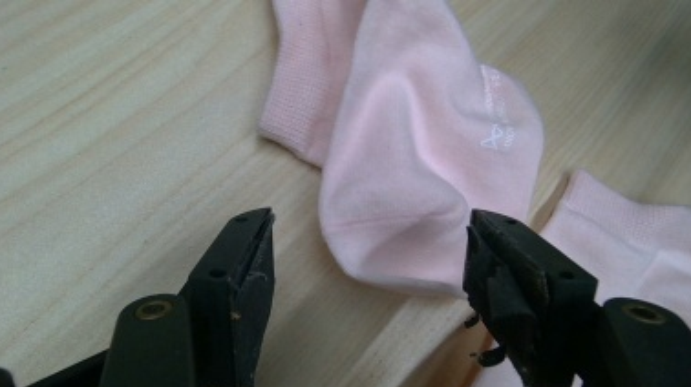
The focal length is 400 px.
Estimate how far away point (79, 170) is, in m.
0.116
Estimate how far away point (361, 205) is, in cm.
11.4
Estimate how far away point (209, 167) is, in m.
0.125
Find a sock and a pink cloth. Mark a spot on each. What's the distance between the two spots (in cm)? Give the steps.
Sock: at (642, 245), depth ≈ 14.9 cm
Pink cloth: at (415, 123), depth ≈ 13.1 cm
Difference in the image plane ≈ 9.9 cm
Depth difference = 14.9 - 13.1 = 1.8 cm
Total distance = √(difference in the image plane² + depth difference²) = √(9.9² + 1.8²) = 10.1 cm
